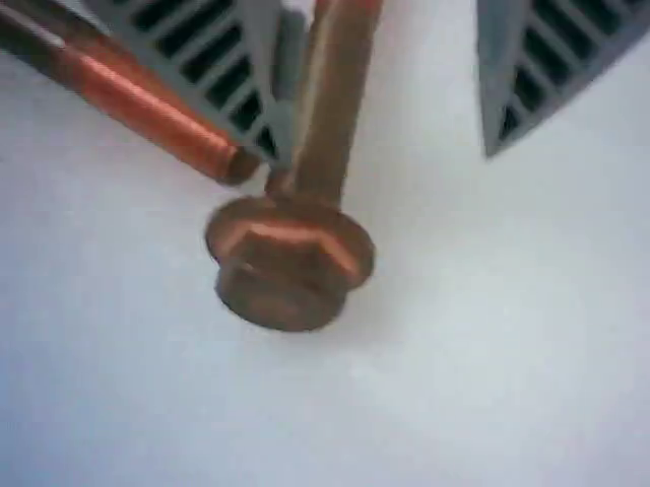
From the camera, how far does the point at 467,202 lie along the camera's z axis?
13.3cm

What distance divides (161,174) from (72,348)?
71 millimetres

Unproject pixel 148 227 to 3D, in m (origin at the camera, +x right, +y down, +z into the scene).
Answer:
(-0.047, -0.003, 0.132)

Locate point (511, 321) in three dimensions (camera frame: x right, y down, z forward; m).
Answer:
(0.066, 0.028, 0.155)

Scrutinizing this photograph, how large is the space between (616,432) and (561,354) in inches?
2.13

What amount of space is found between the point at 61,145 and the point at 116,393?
8.9 cm

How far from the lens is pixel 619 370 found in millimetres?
168

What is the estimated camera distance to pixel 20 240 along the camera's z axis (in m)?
0.133

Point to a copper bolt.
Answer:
(296, 255)

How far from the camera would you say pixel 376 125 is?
0.121 meters

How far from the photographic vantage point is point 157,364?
0.513 ft

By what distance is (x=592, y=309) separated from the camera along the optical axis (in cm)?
15.4

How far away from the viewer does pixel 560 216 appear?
0.449 feet

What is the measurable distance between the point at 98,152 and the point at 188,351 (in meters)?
0.070

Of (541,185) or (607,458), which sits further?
(607,458)

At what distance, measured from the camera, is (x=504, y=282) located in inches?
5.79
